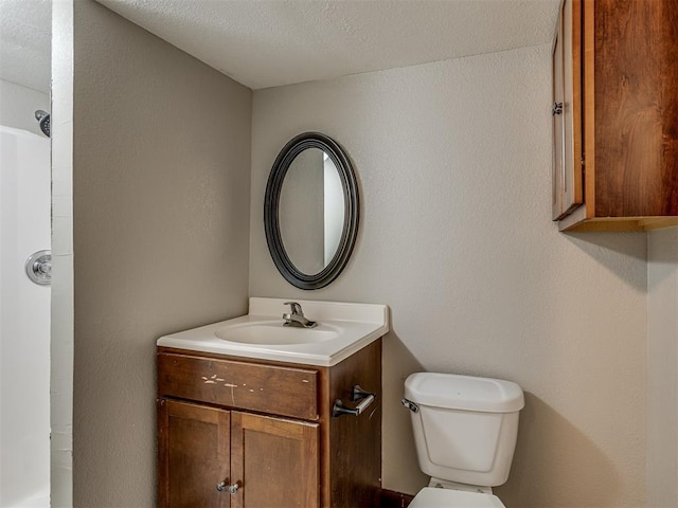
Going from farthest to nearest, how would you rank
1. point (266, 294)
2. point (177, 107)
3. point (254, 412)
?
point (266, 294) → point (177, 107) → point (254, 412)

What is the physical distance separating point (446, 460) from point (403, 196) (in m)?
1.08

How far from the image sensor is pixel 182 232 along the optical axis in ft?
5.83

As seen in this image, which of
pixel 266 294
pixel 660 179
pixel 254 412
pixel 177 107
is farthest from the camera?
pixel 266 294

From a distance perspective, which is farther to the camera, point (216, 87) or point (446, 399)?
point (216, 87)

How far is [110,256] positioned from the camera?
147 cm

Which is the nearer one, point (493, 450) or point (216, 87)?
point (493, 450)

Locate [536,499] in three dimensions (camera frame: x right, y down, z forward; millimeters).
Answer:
(787, 977, 1732)

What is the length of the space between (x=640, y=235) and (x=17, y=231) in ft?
8.71

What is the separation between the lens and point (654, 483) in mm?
1503

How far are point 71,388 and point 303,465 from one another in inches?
30.0

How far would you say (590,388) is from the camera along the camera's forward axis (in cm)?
166

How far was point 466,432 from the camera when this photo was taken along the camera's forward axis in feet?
5.16

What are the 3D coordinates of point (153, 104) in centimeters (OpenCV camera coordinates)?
(-70, -56, 163)

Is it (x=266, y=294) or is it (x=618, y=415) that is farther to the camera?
(x=266, y=294)

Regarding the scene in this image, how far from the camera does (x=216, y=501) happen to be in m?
1.53

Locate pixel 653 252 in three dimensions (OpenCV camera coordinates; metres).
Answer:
(1.11, -0.01, 1.54)

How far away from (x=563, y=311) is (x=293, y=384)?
108cm

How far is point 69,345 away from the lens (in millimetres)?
1348

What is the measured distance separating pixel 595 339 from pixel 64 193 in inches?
76.0

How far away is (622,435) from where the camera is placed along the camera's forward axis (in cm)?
163

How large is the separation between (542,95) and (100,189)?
1669 mm

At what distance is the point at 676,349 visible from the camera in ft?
4.25
